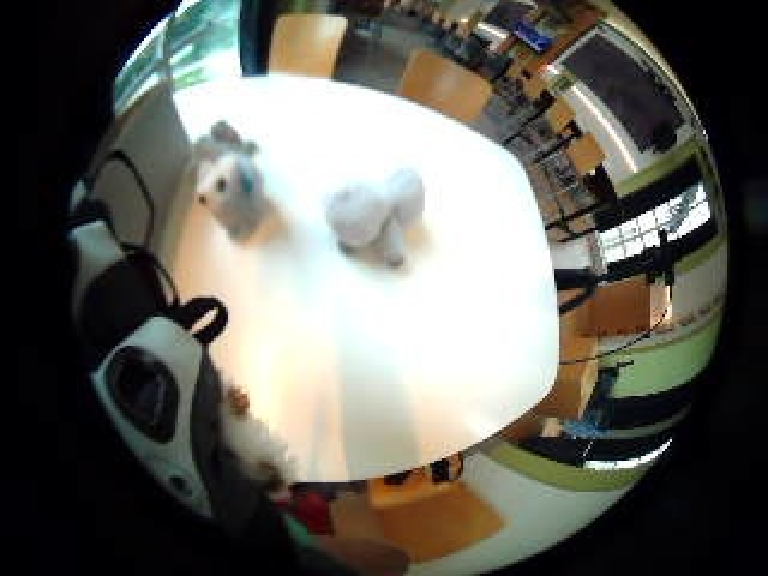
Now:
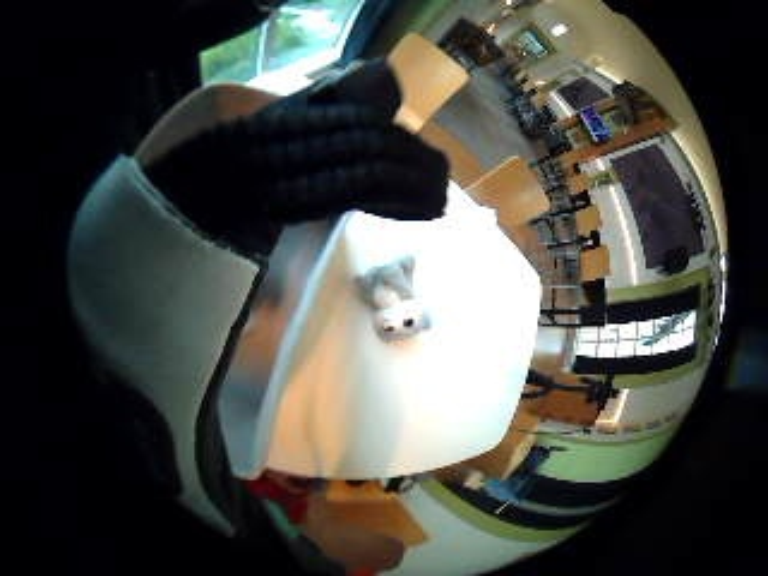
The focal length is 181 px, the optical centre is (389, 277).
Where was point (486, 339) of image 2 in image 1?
[453, 221]
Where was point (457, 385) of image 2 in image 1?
[420, 297]
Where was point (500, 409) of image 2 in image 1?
[535, 339]
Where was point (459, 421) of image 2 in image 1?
[458, 368]
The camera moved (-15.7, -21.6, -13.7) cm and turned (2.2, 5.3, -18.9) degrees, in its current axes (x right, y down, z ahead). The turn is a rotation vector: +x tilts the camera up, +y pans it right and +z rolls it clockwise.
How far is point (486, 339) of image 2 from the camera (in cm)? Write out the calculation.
Match in image 1: (453, 221)
Lens distortion: too large to triangulate
Depth ≈ 43.9 cm
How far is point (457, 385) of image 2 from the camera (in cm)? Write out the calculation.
Match in image 1: (420, 297)
Lens distortion: too large to triangulate
Depth ≈ 38.2 cm
